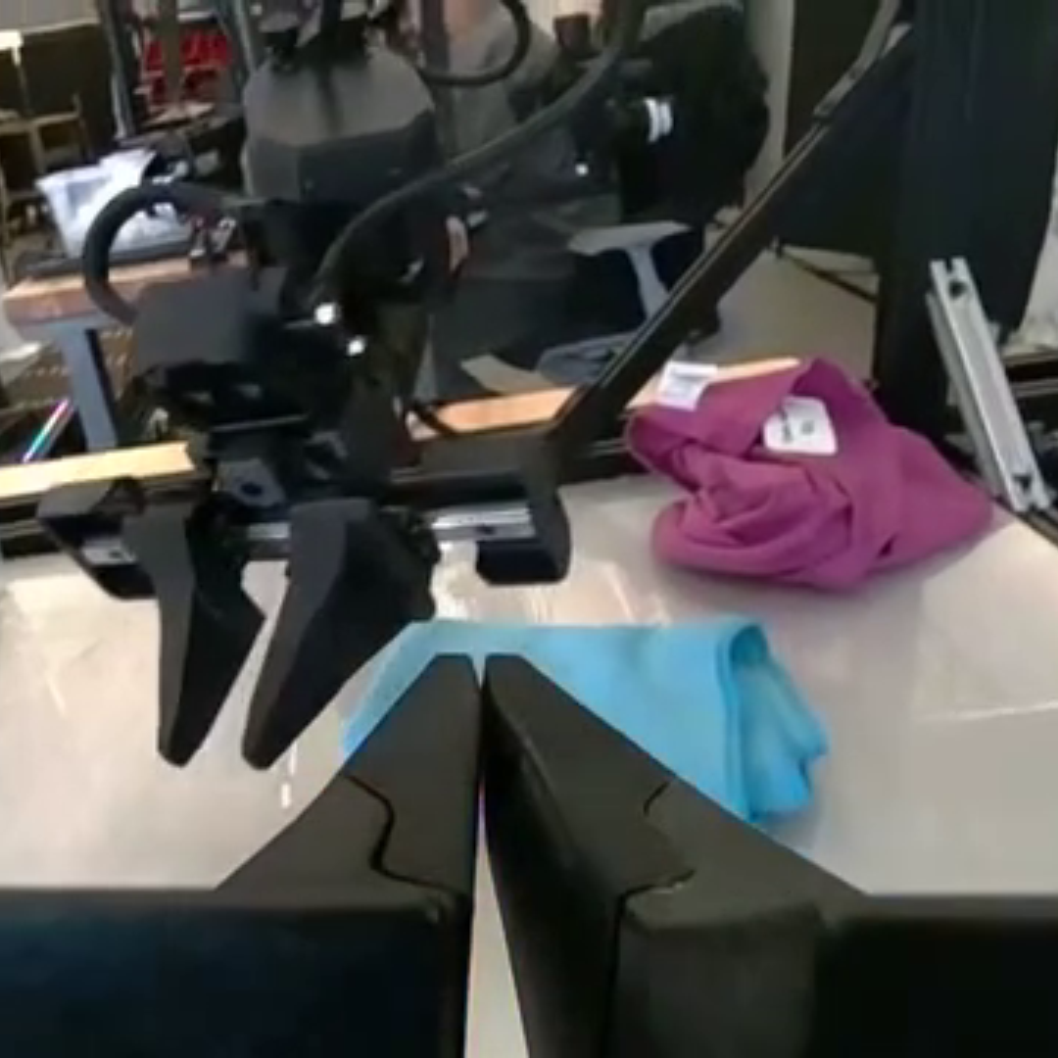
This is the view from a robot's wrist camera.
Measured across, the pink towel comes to 6 inches.
